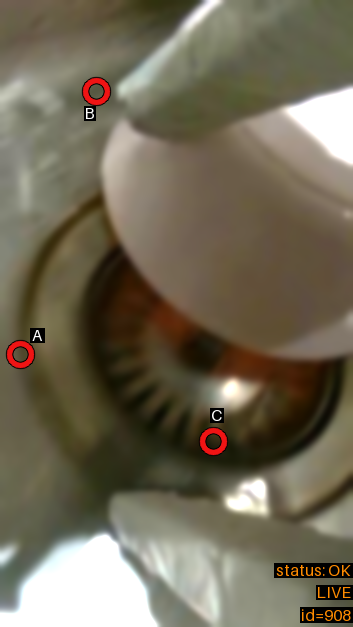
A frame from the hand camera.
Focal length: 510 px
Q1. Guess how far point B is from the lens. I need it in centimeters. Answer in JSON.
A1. {"result_cm": 20}

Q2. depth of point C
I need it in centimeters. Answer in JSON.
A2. {"result_cm": 15}

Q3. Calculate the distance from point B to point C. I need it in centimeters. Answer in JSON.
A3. {"result_cm": 14}

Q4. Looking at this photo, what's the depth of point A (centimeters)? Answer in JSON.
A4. {"result_cm": 14}

